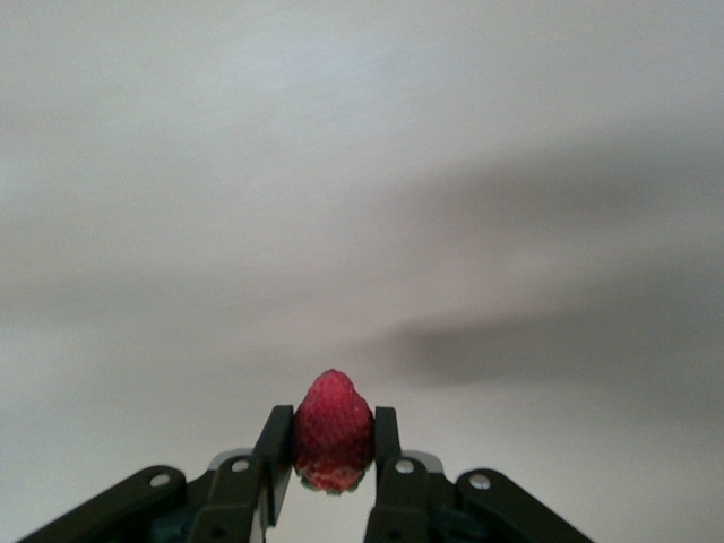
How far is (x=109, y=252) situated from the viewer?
246 mm

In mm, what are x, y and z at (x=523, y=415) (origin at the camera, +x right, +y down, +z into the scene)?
(83, 75, 229)

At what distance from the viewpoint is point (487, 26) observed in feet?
0.587

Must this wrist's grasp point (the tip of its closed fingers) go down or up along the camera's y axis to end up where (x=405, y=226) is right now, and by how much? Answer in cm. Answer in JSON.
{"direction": "up", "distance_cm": 8.2}

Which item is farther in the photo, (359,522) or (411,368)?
(359,522)

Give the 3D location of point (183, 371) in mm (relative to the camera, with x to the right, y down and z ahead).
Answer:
(-108, 59, 261)

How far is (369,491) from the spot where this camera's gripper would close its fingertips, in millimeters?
120

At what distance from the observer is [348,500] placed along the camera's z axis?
26.5 centimetres

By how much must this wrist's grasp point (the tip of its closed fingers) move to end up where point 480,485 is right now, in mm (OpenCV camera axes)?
(39, -8, -57)

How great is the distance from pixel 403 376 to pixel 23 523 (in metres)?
0.331

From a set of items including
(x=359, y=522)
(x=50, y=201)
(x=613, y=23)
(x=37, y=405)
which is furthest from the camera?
(x=37, y=405)

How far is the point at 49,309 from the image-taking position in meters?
0.266

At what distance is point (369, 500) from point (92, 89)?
272mm

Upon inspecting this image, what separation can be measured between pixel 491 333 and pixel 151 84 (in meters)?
0.207

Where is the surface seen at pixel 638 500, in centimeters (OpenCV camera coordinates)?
(14.6, 12.2, 23.2)

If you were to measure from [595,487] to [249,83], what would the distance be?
273 millimetres

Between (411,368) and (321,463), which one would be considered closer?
(321,463)

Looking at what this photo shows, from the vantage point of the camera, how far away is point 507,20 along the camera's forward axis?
0.177 m

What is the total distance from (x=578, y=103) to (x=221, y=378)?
0.232 m

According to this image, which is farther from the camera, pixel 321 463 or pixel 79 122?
pixel 79 122

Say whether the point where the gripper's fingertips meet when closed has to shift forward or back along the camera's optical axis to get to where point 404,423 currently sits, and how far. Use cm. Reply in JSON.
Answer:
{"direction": "forward", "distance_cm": 8.0}

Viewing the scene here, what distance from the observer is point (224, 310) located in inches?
9.55

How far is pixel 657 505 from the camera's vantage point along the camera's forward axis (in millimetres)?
231

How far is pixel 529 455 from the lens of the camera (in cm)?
23.6

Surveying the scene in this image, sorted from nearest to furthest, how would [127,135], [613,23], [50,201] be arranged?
[613,23] → [127,135] → [50,201]

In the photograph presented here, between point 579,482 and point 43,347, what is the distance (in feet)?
1.086

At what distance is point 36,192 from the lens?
0.796ft
